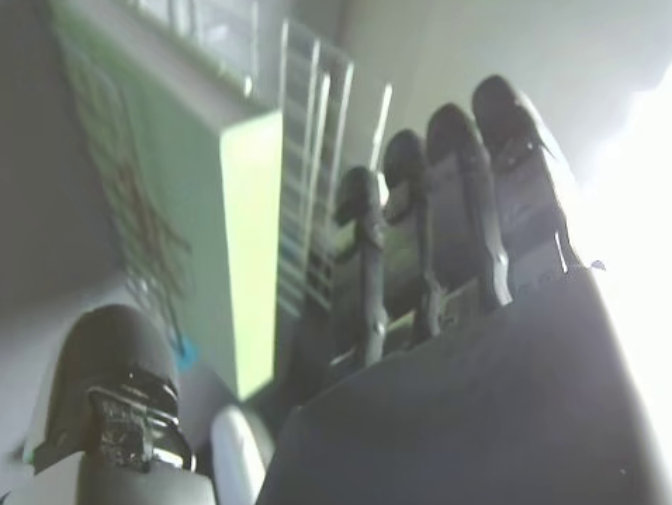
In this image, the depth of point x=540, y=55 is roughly 33 cm.
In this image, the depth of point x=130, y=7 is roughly 25 cm.
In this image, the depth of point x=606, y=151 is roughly 34 cm.
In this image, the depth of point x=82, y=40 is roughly 24 cm.
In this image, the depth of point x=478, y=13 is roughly 35 cm.
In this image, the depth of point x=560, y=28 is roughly 32 cm.
